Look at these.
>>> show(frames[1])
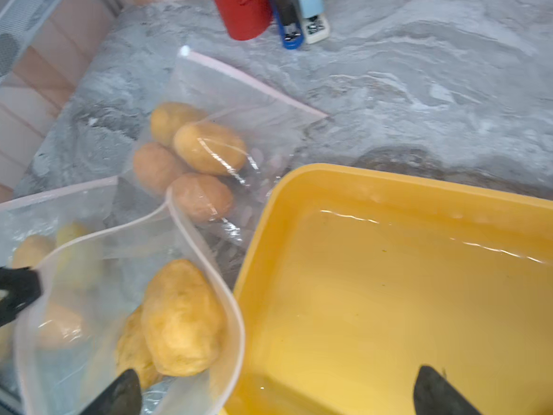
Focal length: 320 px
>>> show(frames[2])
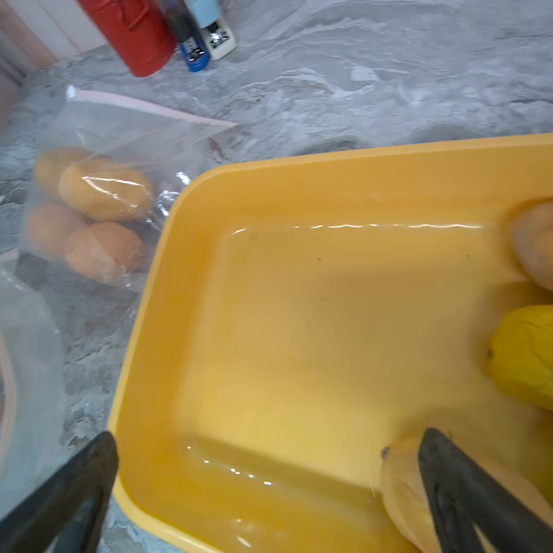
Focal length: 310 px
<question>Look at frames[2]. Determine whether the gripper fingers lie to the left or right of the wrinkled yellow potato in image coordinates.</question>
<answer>Left.</answer>
